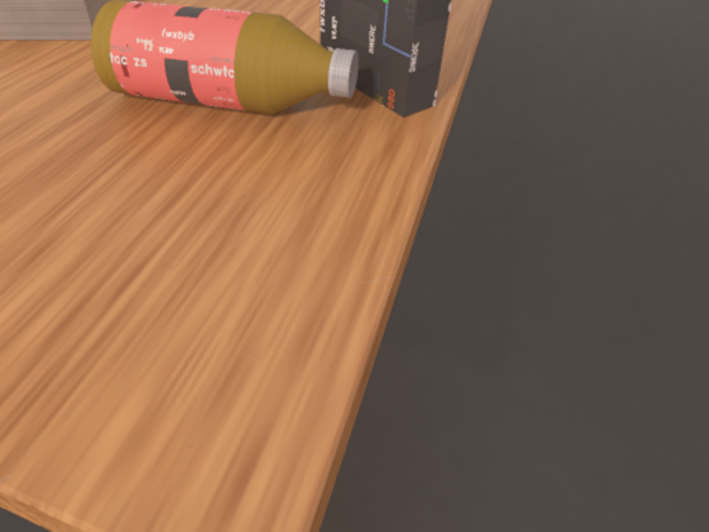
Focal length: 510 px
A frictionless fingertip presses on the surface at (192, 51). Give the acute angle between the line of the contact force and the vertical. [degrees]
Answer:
60
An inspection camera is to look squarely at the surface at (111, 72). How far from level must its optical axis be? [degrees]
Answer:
6
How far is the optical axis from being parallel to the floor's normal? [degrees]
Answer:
44
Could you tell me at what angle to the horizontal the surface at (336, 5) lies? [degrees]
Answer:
90
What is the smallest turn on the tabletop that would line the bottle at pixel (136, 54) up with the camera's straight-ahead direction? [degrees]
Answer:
80
